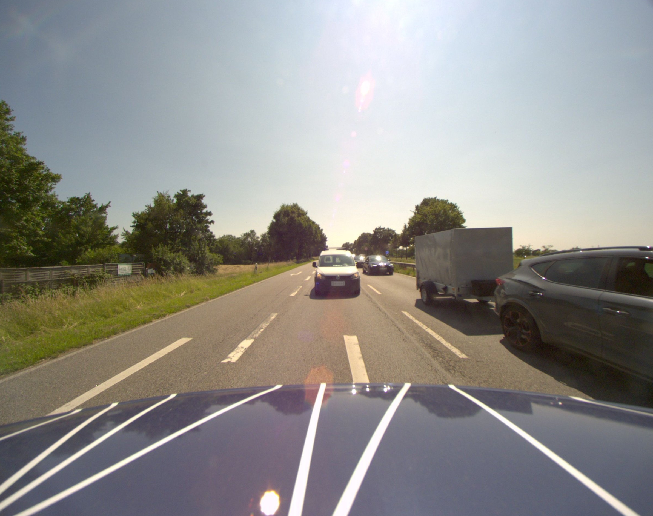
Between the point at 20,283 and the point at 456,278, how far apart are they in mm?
18428

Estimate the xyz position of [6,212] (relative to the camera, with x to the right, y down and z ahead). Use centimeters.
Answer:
(-1213, -174, 933)

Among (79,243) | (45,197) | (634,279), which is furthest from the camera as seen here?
(79,243)

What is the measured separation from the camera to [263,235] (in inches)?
3094

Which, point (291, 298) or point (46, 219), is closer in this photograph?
point (291, 298)

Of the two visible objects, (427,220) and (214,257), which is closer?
(214,257)

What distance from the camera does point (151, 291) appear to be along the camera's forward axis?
31.9 ft

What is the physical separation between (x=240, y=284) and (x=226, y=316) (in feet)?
25.5

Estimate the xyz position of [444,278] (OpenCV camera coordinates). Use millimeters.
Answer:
(3016, 529, 6405)

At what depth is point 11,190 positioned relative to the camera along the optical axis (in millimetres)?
9795

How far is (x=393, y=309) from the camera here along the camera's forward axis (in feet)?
24.4

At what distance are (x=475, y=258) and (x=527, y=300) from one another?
9.90ft

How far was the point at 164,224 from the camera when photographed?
25.9 meters

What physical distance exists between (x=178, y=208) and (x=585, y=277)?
33.2 metres

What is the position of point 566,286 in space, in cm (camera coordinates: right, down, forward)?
(301, 36, 316)

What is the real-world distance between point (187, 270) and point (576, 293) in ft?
91.0

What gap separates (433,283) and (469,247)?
4.31ft

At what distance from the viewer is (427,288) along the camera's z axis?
7394 mm

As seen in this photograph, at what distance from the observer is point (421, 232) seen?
48444mm

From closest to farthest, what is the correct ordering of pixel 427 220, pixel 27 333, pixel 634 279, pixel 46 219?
pixel 634 279 < pixel 27 333 < pixel 46 219 < pixel 427 220

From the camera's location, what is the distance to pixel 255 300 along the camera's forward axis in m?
9.50

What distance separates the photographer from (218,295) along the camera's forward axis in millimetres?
10806

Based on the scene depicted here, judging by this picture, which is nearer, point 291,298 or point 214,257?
point 291,298
